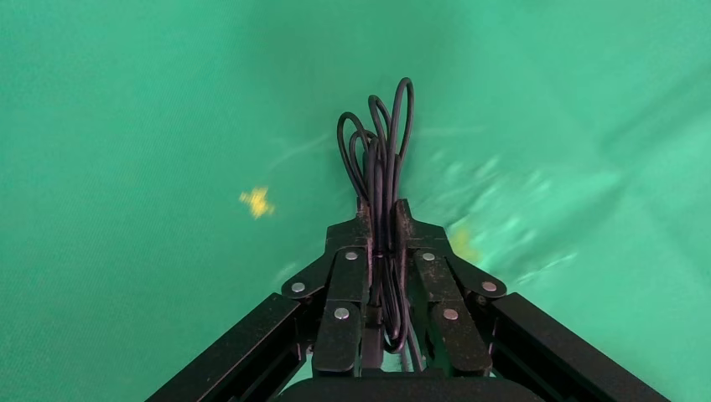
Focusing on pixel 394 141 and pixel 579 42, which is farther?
pixel 579 42

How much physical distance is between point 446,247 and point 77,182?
0.534 feet

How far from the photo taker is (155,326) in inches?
6.03

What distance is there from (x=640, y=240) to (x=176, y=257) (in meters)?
0.220

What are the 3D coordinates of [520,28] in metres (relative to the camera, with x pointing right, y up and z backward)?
(0.089, 0.097, -0.199)

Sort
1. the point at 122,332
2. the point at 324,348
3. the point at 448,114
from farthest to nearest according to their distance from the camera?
the point at 448,114 > the point at 122,332 > the point at 324,348

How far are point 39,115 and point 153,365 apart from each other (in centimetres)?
12.6

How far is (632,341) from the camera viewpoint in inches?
6.64

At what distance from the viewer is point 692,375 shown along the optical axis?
16.8cm

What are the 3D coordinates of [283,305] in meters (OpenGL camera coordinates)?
(-0.019, -0.025, -0.093)

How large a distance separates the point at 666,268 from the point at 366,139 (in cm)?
15.9

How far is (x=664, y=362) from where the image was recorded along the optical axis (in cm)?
16.8

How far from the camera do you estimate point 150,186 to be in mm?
165

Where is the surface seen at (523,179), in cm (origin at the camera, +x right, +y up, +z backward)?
(8.2, 1.3, -18.0)

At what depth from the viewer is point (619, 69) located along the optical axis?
198 millimetres

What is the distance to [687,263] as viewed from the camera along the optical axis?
0.585ft

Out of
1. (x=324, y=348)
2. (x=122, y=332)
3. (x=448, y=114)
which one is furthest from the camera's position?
(x=448, y=114)

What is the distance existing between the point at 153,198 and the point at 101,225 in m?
0.024

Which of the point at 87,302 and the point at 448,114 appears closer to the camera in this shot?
the point at 87,302

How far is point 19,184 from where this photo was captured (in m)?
0.160

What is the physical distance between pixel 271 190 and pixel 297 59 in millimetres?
70

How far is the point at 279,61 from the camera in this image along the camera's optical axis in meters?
0.184

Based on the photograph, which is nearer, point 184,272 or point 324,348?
point 324,348
